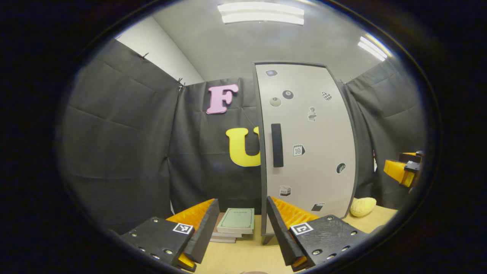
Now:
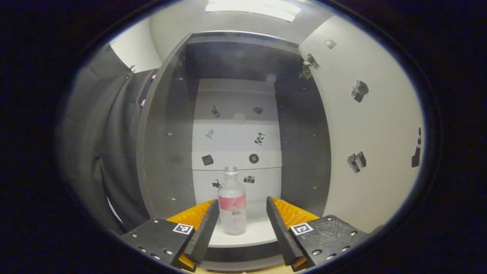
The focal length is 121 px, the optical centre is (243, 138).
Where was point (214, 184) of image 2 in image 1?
hidden
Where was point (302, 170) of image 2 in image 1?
hidden
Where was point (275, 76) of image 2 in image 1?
hidden
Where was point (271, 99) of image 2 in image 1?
hidden
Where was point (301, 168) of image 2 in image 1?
hidden
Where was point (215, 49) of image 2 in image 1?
hidden
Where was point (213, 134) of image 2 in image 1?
hidden
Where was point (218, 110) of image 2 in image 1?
hidden
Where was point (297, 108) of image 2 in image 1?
hidden
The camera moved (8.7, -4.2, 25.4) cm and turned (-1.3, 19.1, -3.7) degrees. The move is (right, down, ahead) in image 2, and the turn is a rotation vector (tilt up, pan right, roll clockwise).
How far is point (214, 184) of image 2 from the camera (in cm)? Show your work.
Match in image 1: hidden, so can't triangulate
Depth ≈ 42.8 cm
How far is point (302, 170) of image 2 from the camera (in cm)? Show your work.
Match in image 1: hidden, so can't triangulate
Depth ≈ 34.5 cm
